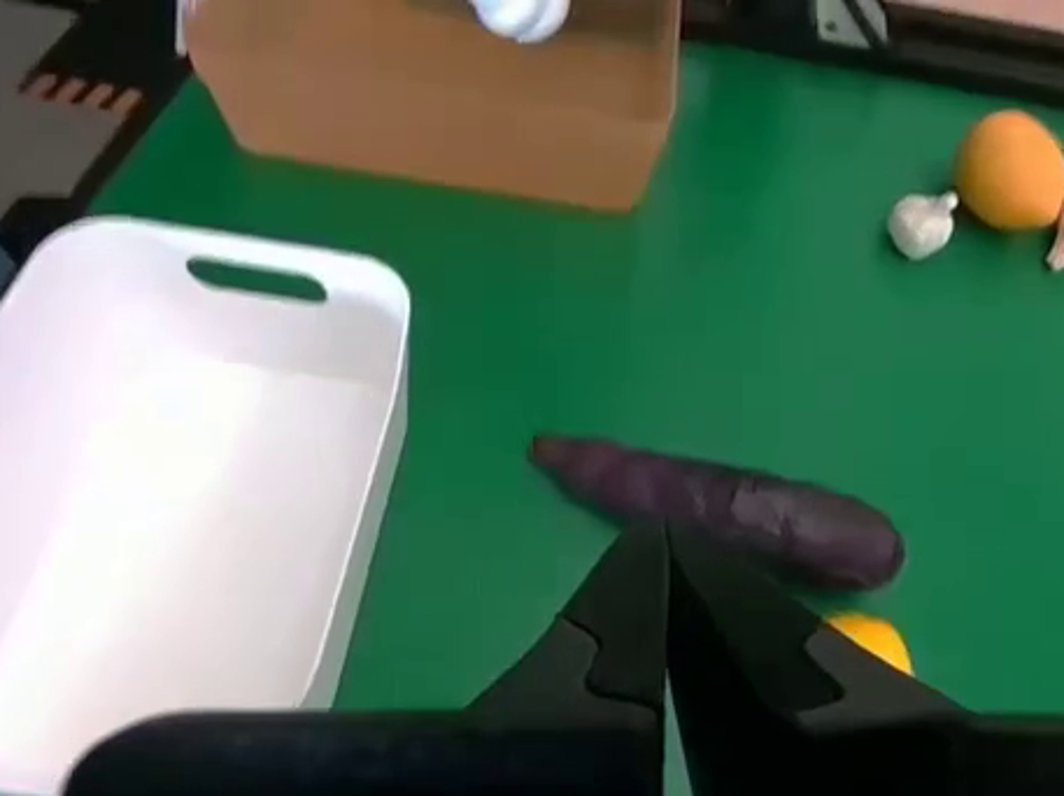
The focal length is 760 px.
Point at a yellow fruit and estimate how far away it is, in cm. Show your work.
Location: (1009, 159)
Endpoints: (1011, 110), (1011, 229)
Apparent size = 229 − 110 = 119 px
True size ≈ 7.0 cm
Distance = focal length × true size / apparent size = 760 × 7.0 / 119 = 44.7 cm
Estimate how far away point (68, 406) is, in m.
0.298
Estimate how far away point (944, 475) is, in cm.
37.0
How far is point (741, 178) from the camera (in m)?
0.467
